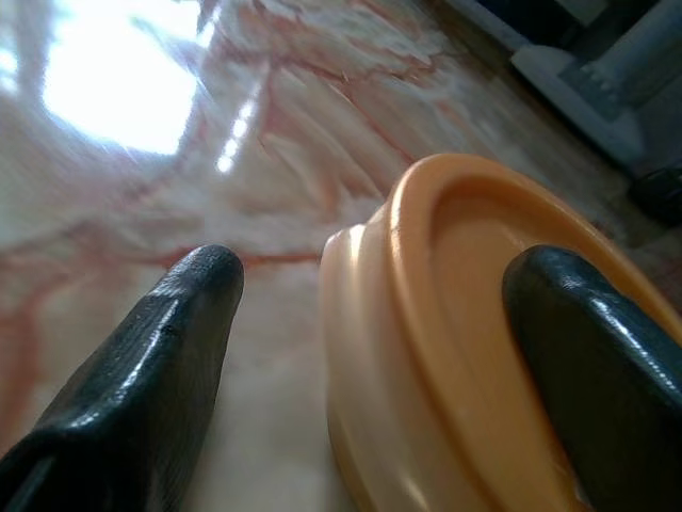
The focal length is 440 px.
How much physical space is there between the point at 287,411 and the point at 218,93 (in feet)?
0.490

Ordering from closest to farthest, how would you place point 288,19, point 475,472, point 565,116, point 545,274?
point 475,472
point 545,274
point 288,19
point 565,116

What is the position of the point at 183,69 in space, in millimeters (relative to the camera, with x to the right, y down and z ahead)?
(-72, -83, 195)

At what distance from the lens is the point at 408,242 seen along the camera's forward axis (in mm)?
86

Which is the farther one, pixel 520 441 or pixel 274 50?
pixel 274 50

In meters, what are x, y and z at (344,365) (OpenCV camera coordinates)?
(0.000, 0.021, 0.082)

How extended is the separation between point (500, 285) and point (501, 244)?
1.8cm

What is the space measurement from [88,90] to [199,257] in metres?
0.107

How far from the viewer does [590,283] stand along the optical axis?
0.080m

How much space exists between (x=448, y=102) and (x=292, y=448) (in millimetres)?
334

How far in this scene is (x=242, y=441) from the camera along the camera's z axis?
101mm

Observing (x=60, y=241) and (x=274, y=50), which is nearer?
(x=60, y=241)

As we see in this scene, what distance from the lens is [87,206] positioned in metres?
0.126

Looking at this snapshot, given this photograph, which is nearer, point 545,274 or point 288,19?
point 545,274

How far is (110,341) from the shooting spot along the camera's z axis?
0.063m

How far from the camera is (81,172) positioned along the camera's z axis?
0.132m

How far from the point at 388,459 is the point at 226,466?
0.146 feet

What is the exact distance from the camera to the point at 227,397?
10.7 centimetres

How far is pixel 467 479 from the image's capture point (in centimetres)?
6.4

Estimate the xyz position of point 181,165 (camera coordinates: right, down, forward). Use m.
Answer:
(-0.059, -0.032, 0.156)

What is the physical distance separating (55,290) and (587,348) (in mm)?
118

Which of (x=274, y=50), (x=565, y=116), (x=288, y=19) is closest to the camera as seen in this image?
(x=274, y=50)

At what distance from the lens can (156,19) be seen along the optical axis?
8.24 inches
